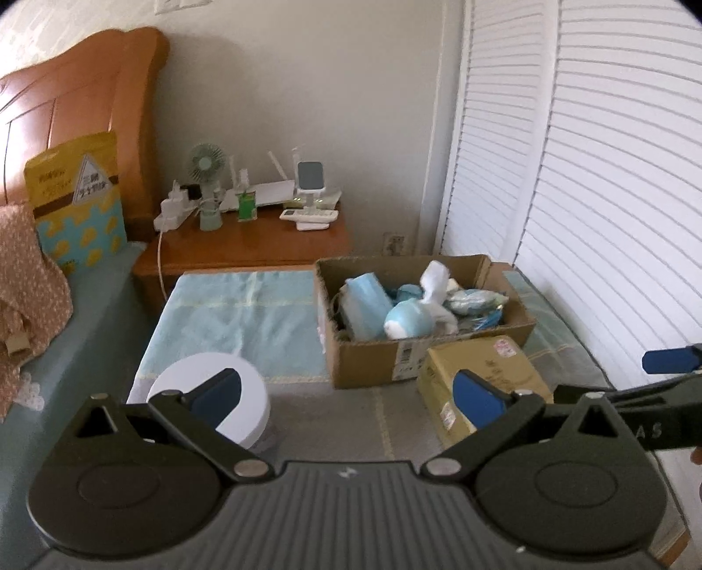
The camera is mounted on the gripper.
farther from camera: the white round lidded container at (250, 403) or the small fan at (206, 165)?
the small fan
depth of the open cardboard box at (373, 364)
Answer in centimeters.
29.8 centimeters
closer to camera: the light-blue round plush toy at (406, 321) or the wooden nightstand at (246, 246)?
the light-blue round plush toy
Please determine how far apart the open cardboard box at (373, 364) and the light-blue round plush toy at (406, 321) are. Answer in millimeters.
50 millimeters
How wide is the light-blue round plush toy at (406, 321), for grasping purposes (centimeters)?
4.5 centimeters
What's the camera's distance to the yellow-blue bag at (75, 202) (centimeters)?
52.6 centimeters
